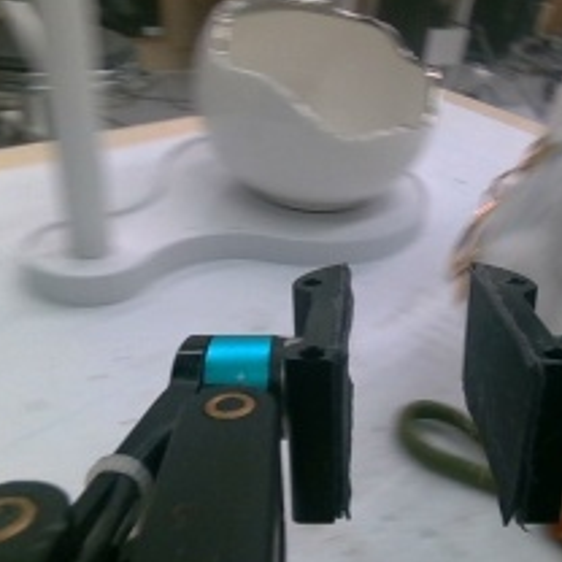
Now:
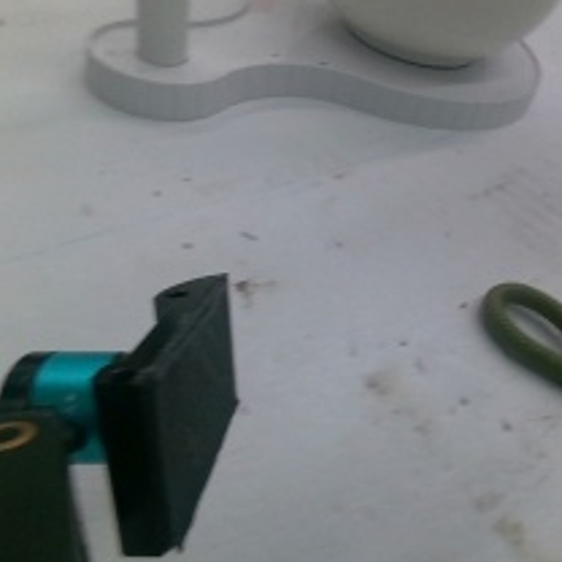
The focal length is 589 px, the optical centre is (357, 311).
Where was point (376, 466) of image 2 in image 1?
out of view
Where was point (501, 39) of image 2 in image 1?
[385, 177]
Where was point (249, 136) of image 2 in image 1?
[176, 306]
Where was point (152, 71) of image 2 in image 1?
[86, 266]
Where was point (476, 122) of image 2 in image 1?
[376, 253]
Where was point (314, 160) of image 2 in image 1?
[236, 317]
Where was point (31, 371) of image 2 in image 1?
on the gripper
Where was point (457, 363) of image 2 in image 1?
[379, 483]
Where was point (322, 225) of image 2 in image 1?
hidden
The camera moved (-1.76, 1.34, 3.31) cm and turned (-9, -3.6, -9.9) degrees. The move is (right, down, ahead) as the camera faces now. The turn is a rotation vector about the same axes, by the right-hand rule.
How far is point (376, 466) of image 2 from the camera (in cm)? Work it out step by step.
In image 1: out of view, so can't triangulate
Estimated depth: about 15.0 cm
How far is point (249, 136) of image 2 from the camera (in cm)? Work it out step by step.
In image 1: (176, 306)
Lens distortion: small
Corrected for the turn = (176, 306) rotated by (9, 3.6, 9.9) degrees = (224, 186)
Shift in y = 186 - 136 = 50 px
Pixels from centre = 186 - 311 = -125 px
Depth = (focal length * move down - pixels from centre * move ahead) / shift = (589 * 1.34 - (-125) * 3.31) / 50 = (789.26 - (-413.75)) / 50 = 1203.01 / 50 = 24.1 cm
